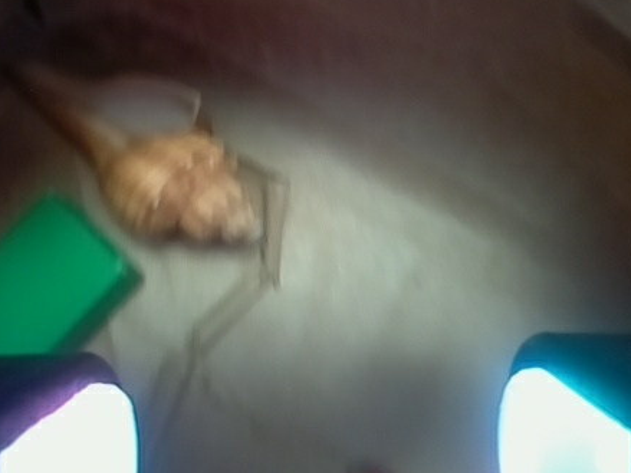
Along the camera's viewing axis, pixel (623, 260) is 13.4 centimetres out.
For pixel (85, 9) versus pixel (120, 200), the deeper object is pixel (85, 9).
Measured from the camera, pixel (592, 242) is 13.3 centimetres away.
